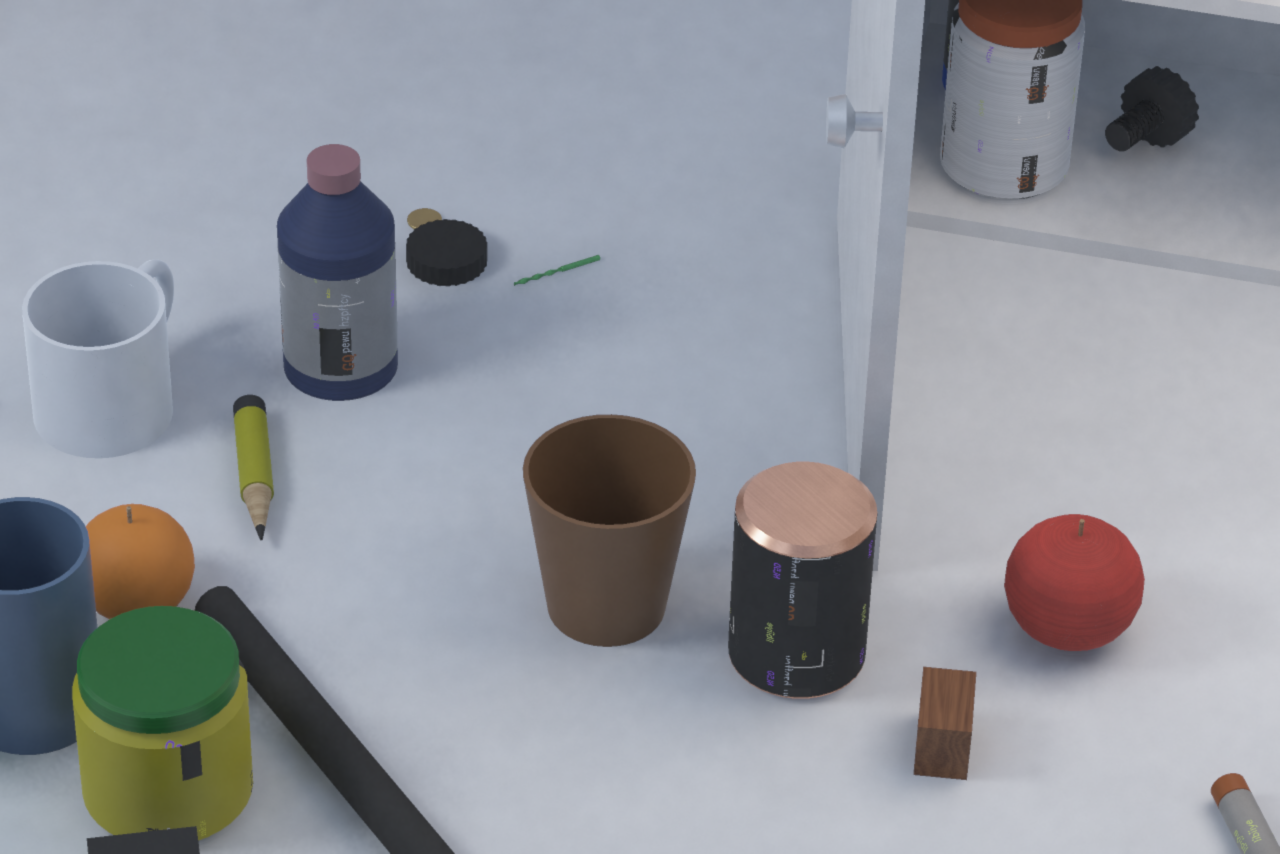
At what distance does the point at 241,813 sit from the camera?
2.02 m

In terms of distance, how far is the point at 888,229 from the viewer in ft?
6.60

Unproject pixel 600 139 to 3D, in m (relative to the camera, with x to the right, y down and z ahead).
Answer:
(-0.025, -0.180, 2.468)

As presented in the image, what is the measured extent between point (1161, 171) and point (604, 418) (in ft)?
1.62

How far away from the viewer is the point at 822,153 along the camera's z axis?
8.077ft

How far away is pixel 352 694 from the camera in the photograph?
2.09 metres

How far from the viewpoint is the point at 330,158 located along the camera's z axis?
7.218ft

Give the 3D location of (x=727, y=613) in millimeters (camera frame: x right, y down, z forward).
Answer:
(48, 101, 2142)

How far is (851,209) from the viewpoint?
88.87 inches

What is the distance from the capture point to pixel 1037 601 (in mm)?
2088

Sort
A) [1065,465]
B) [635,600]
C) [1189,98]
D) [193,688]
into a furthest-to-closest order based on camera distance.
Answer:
[1189,98] → [1065,465] → [635,600] → [193,688]

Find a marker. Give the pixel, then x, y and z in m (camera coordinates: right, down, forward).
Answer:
(253,458), at (-0.216, 0.018, 2.202)

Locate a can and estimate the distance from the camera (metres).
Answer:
(801, 579), 2.032 metres

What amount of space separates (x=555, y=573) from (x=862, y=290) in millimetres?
229

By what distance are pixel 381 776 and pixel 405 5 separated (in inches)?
28.58

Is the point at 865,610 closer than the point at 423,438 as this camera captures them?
Yes

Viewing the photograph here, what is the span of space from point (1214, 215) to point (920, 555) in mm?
357

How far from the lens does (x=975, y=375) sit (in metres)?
2.30

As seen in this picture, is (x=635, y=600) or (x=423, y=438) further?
(x=423, y=438)
